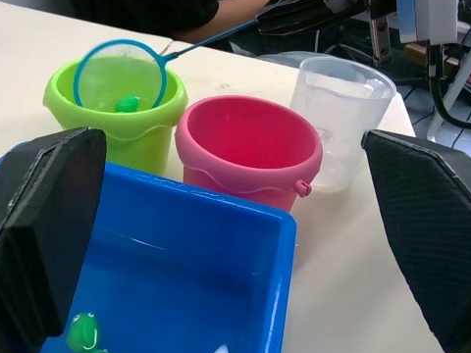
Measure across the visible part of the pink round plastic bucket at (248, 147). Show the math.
Actual size ≈ 10.3 cm
Edge pixels: (178, 128), (319, 167)
Size in the image = sqrt((319 - 178)^2 + (167 - 128)^2) = 146 px
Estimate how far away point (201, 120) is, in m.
0.314
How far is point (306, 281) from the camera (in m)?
0.292
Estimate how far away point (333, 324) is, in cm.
26.3
